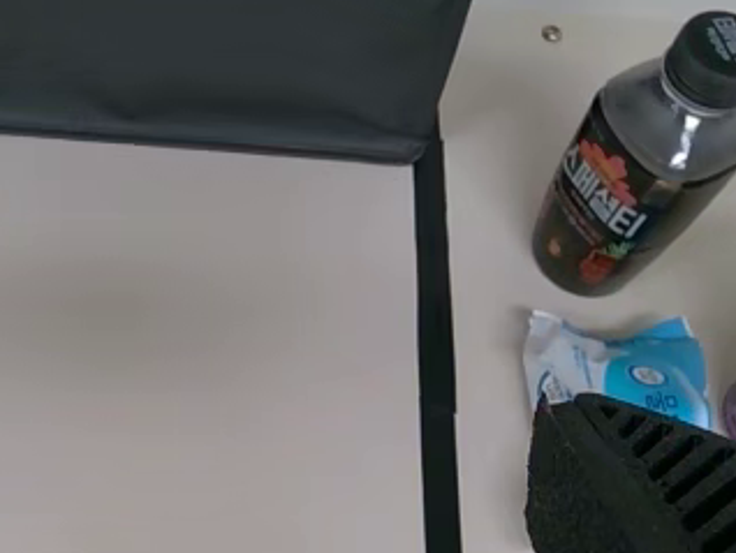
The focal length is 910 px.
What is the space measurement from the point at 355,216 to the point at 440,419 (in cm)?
13.1

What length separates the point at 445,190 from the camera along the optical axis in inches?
21.62

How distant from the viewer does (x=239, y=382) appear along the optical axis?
46.7 centimetres

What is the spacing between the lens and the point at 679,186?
433 millimetres

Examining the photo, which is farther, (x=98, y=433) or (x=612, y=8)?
(x=612, y=8)

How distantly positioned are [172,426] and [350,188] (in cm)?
17.9

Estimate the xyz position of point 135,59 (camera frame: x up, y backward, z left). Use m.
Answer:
(0.115, -0.484, 0.123)

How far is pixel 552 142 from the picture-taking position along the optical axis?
0.581 metres

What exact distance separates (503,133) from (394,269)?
0.408ft

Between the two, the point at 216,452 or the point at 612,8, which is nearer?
the point at 216,452

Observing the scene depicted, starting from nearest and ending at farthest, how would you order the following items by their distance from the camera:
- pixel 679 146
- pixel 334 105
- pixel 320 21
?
pixel 679 146 → pixel 320 21 → pixel 334 105

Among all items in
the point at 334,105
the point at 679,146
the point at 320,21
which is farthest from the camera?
the point at 334,105

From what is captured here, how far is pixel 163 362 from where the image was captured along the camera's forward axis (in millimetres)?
466

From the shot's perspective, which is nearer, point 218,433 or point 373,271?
point 218,433

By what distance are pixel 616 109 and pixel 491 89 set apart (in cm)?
16.9

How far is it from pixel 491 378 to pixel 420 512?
0.086 metres

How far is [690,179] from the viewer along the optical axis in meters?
0.430

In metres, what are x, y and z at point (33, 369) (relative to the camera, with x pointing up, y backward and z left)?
(-0.047, -0.453, 0.172)

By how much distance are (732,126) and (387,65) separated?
0.566 ft

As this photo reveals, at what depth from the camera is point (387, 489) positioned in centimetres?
45.0

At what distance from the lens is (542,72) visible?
2.000ft

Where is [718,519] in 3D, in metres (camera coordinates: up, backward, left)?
(-0.023, -0.086, -0.033)

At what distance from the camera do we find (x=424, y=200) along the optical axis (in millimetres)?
544
